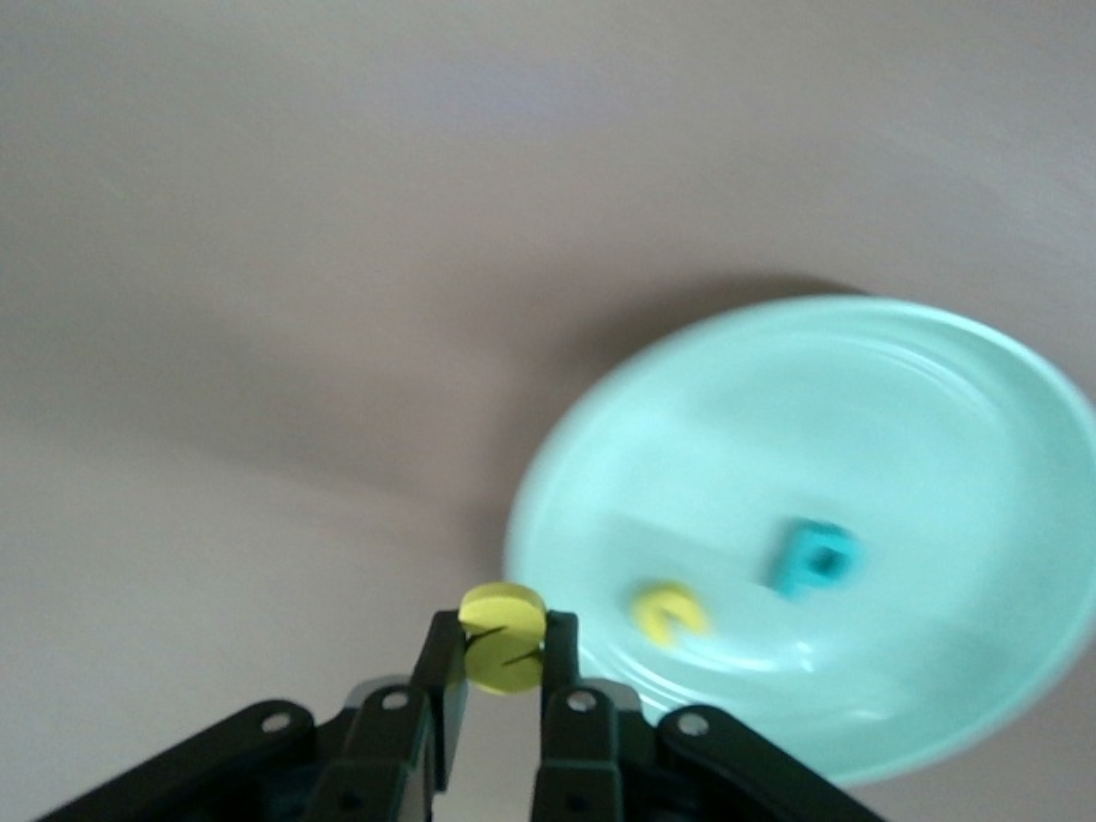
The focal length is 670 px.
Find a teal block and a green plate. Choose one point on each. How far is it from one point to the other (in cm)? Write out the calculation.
Teal block: pixel (812, 559), depth ≈ 24.2 cm
Green plate: pixel (959, 428), depth ≈ 22.0 cm
Difference in the image plane ≈ 6.3 cm
Depth difference = 24.2 - 22.0 = 2.2 cm
Distance = sqrt(difference in the image plane^2 + depth difference^2) = sqrt(6.3^2 + 2.2^2) = 6.7 cm
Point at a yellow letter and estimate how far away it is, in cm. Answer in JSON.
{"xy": [502, 637], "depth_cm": 14.8}
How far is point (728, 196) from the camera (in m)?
0.202
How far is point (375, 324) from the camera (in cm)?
22.3
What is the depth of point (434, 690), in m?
0.125
